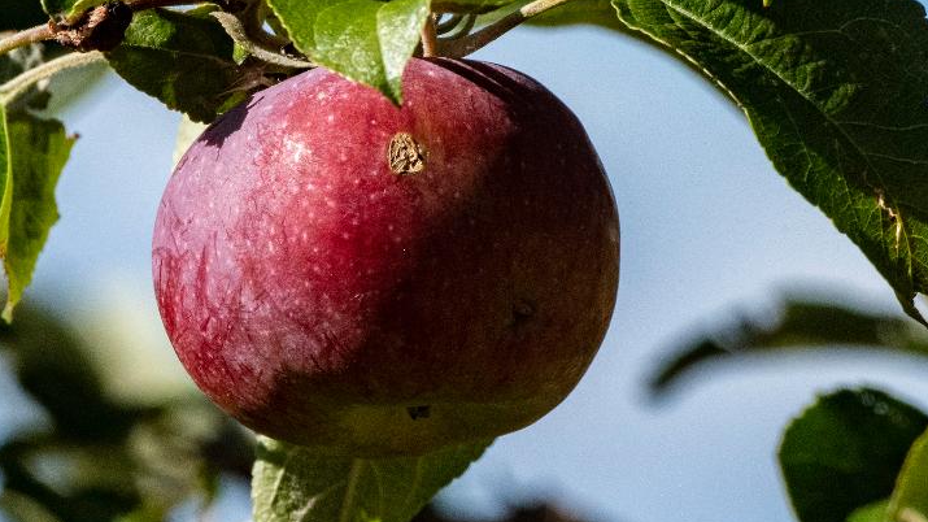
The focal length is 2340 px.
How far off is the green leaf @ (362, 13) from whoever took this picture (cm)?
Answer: 34.3 centimeters.
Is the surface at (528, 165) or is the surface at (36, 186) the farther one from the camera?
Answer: The surface at (36, 186).
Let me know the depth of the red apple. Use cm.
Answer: 35.4 centimeters.
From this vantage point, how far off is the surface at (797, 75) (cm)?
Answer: 36.8 centimeters.
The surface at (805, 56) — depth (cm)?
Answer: 36.9 centimeters.
